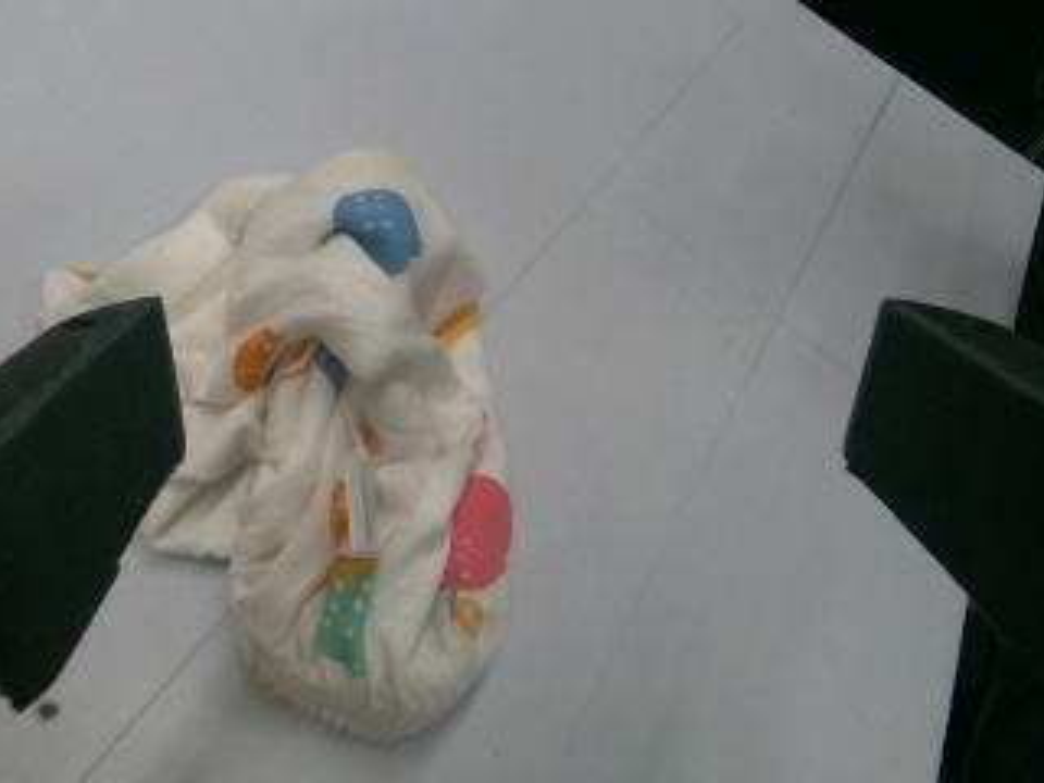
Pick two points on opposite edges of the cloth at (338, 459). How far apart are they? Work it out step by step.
Real size ~ 15.3 cm
Edges: (212, 198), (455, 700)
Size in the image = sqrt((455 - 212)**2 + (700 - 198)**2) = 558 px
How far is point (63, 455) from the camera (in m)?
0.067
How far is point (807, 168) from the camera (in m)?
0.350
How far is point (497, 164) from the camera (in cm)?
28.1
